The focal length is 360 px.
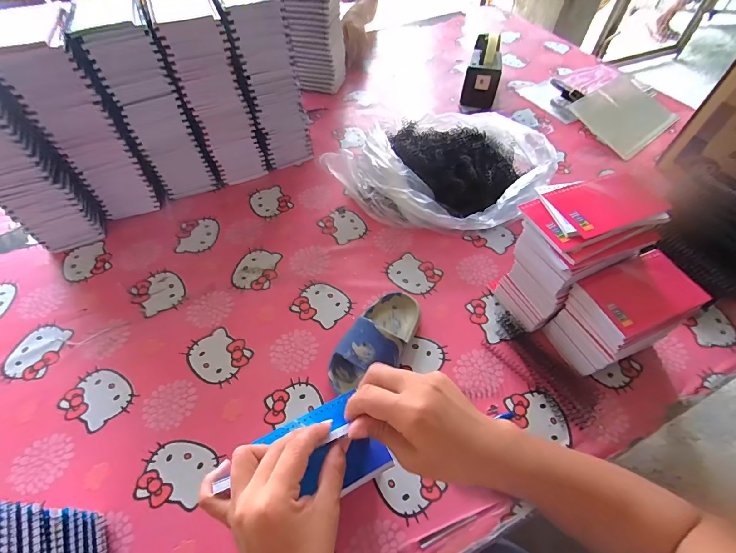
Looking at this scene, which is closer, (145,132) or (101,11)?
(101,11)

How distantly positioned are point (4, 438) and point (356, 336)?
0.454m

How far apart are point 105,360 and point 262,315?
22.1 cm

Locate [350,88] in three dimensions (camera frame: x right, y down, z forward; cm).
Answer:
(-4.6, -49.1, 94.9)

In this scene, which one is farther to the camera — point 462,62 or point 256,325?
point 462,62

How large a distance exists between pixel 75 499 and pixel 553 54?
4.649 feet

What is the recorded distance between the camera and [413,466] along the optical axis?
10.48 inches

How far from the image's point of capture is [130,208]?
63.9cm

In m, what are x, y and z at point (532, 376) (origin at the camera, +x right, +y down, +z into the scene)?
(0.221, 0.134, 0.489)

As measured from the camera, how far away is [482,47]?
0.873 meters

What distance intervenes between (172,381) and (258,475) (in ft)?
0.970

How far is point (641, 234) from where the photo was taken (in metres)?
0.439

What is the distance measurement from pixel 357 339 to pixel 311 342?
0.274ft

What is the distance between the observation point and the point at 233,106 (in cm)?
60.5

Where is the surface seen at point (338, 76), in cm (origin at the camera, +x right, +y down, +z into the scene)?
(-7.4, -49.9, 90.3)

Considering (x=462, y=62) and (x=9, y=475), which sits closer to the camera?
(x=9, y=475)

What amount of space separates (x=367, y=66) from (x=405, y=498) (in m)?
1.094

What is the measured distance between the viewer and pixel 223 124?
61.9 cm

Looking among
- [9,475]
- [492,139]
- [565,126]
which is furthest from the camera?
[565,126]

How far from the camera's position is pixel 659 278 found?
0.439 metres

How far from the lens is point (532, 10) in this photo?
1.979m

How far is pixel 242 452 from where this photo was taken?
27.2 centimetres

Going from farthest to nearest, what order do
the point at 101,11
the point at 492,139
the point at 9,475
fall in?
1. the point at 492,139
2. the point at 101,11
3. the point at 9,475
